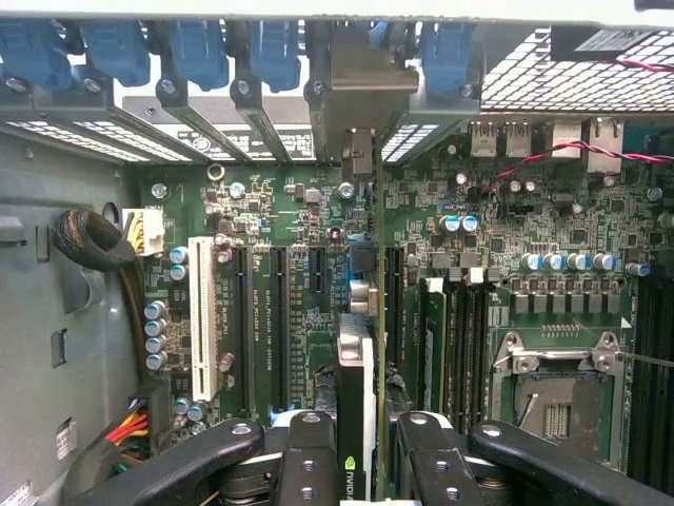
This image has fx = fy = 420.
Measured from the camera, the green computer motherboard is 228mm away.
